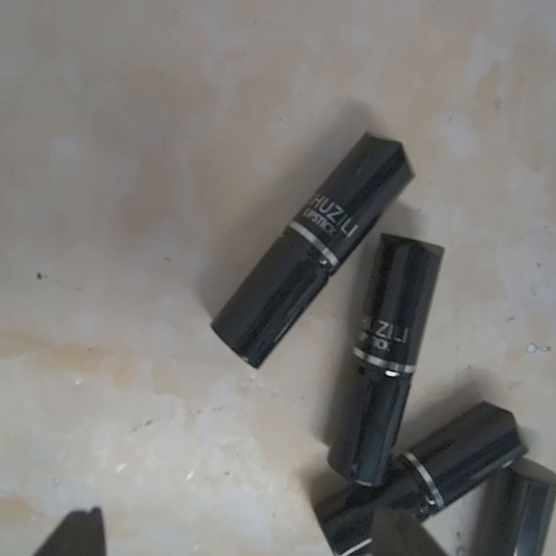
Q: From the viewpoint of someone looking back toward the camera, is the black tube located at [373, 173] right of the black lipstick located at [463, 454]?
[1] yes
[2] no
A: [1] yes
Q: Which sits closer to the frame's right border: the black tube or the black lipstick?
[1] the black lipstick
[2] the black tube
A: [1] the black lipstick
